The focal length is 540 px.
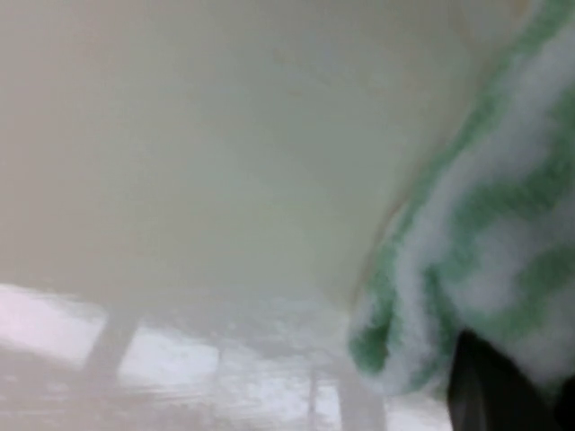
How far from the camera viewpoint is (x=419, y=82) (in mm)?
115

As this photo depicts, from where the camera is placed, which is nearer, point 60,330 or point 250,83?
point 250,83

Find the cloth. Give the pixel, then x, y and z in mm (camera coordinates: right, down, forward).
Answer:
(486, 224), at (41, 0, 108)

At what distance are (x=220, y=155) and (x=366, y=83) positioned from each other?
0.04m

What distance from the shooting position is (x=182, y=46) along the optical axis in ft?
0.37

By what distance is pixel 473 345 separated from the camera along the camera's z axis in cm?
10.6

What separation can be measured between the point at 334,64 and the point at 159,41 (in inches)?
1.44

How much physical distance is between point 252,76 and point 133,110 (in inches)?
1.09

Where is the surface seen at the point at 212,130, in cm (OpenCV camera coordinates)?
(-1.5, -2.0, 12.1)

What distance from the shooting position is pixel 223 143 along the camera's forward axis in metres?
0.12

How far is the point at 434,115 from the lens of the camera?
118 mm

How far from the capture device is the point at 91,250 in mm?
137

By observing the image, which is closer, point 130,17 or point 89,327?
point 130,17

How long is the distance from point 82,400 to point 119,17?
0.354 feet

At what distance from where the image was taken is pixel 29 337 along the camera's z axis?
0.15m

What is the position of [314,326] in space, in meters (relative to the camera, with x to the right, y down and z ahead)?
(0.009, 0.028, 0.144)

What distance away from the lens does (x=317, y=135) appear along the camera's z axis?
0.12 m
